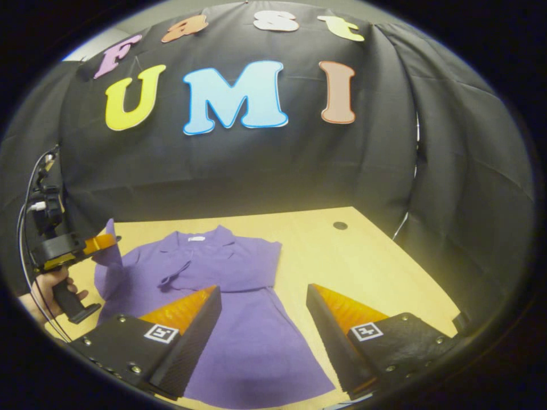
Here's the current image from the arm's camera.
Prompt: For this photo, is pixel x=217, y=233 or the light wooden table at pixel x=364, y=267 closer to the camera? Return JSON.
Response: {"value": "light wooden table at pixel x=364, y=267"}

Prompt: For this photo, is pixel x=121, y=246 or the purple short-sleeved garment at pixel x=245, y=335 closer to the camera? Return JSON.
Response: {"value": "purple short-sleeved garment at pixel x=245, y=335"}

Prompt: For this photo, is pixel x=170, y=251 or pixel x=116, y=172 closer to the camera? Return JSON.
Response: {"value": "pixel x=170, y=251"}

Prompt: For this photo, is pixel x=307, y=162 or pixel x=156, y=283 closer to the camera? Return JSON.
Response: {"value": "pixel x=156, y=283"}

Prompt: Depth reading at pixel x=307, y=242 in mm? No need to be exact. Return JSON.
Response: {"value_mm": 497}

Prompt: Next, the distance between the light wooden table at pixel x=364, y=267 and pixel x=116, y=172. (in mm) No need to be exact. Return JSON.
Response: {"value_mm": 922}

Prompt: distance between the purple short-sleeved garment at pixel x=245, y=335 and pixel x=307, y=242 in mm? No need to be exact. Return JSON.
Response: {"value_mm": 330}

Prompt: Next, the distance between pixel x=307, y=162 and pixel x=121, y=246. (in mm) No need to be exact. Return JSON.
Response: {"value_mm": 733}

